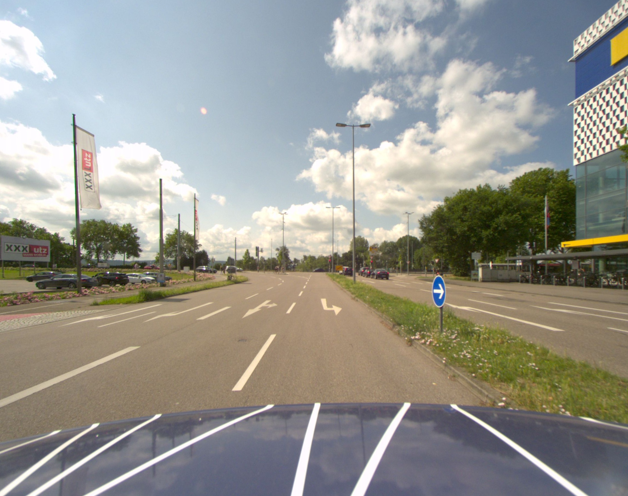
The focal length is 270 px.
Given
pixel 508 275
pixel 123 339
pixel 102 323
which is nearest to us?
pixel 123 339

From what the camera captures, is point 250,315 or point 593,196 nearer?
point 250,315

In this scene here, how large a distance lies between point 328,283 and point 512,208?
20601 millimetres

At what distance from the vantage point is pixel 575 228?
56008 mm

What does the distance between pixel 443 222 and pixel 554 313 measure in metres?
24.5

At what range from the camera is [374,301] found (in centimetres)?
1105

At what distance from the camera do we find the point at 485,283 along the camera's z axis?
2688 centimetres

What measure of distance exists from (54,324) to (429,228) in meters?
35.4

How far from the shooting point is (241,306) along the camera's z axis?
12.2 meters

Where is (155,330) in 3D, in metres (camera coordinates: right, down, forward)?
(-4.74, 2.49, 7.79)

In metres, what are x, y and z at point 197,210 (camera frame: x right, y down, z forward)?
(-14.57, -4.51, 33.84)

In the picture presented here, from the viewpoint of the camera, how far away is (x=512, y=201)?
28120 millimetres

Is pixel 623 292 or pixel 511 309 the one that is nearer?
pixel 511 309

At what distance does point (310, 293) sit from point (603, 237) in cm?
3854

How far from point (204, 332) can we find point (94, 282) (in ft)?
84.1

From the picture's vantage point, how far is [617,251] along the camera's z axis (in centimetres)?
1668

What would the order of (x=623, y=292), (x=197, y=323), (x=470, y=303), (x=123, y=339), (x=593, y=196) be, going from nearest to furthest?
(x=123, y=339)
(x=197, y=323)
(x=470, y=303)
(x=623, y=292)
(x=593, y=196)

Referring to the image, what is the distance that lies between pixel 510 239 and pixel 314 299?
1096 inches

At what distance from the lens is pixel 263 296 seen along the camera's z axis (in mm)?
16725

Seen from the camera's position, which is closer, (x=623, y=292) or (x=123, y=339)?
(x=123, y=339)

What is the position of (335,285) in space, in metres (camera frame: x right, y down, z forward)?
(2.01, 3.54, 24.68)

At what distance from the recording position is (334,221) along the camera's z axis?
48.1m

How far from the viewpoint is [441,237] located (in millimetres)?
32955
